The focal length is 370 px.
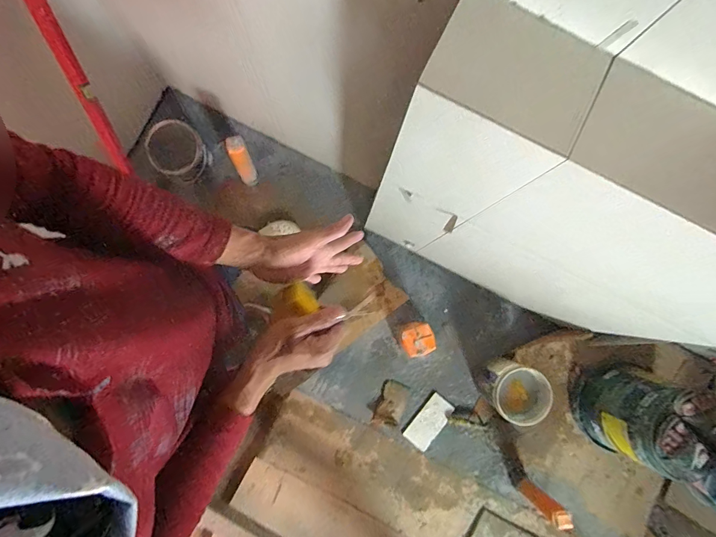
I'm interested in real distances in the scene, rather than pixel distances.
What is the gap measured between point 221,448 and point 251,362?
101mm

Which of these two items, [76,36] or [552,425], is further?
[552,425]

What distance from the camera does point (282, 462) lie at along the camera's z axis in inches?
51.29

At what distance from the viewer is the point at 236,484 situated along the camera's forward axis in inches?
49.95

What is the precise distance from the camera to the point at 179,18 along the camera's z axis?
1.105 metres

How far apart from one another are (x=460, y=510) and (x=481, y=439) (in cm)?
26.5

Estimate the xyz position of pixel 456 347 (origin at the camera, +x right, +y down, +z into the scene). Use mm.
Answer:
(363, 290, 1372)

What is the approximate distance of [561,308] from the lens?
1249mm

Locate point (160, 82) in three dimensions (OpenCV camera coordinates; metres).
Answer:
(-0.687, -0.645, 1.302)

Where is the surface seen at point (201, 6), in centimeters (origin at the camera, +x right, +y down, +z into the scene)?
(-44.9, -75.3, 107.7)

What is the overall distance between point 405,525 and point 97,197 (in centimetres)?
144.1

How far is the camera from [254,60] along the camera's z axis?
3.935ft

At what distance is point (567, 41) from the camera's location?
18.79 inches

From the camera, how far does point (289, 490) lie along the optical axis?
1288 mm

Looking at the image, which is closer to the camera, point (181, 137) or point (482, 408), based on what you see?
point (181, 137)

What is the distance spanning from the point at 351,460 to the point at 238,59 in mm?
1408

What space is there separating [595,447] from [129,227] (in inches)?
64.85

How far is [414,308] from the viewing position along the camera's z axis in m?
1.388

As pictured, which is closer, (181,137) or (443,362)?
(181,137)

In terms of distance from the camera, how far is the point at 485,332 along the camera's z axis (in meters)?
1.374

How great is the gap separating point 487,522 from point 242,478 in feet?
2.892
